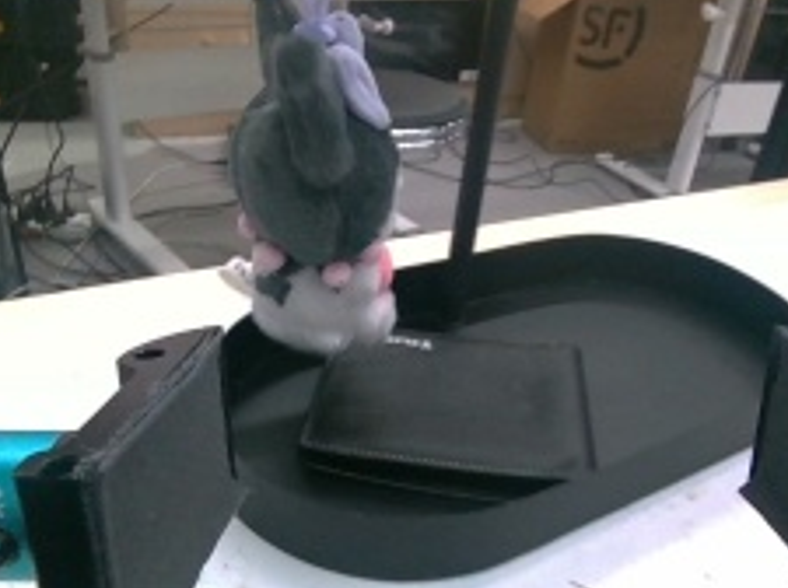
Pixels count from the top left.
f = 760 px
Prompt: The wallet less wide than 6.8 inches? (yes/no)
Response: Yes.

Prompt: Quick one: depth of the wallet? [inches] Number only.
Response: 12.0

